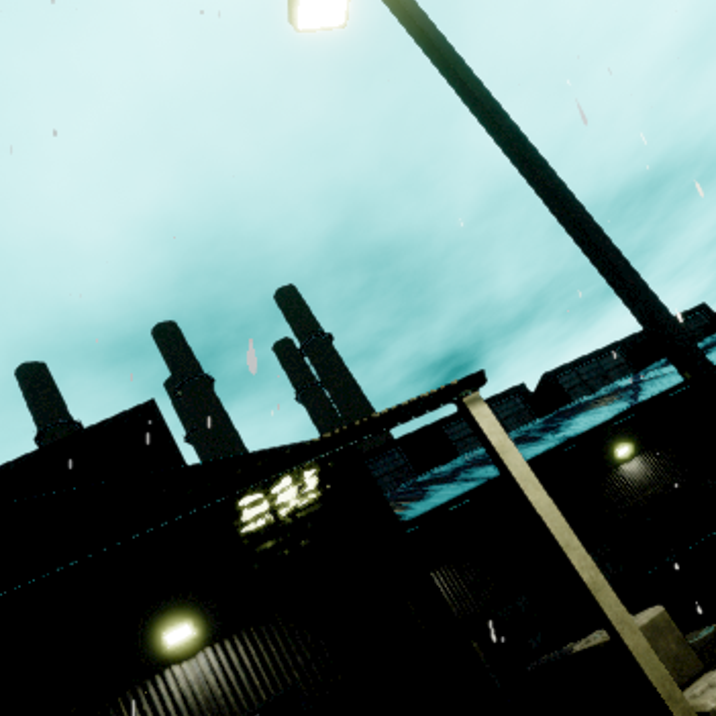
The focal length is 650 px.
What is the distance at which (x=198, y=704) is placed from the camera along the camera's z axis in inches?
442

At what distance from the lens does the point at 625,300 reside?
209 inches

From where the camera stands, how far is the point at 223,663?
11.6 m

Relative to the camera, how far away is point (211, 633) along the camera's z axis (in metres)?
11.9

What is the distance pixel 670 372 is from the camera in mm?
19930

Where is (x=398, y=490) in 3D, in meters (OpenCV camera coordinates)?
(1.32, 4.15, 19.47)

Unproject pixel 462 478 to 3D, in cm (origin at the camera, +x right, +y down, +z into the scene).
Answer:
(274, 320, 1638)

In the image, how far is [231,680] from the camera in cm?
1150

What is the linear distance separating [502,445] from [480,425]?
1.28 ft

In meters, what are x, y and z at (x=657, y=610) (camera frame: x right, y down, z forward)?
(3.95, 3.34, 7.78)

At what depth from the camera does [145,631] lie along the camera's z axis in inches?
466

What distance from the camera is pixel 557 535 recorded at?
7444 mm

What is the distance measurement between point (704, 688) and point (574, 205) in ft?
18.6

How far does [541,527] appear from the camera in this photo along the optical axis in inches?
300
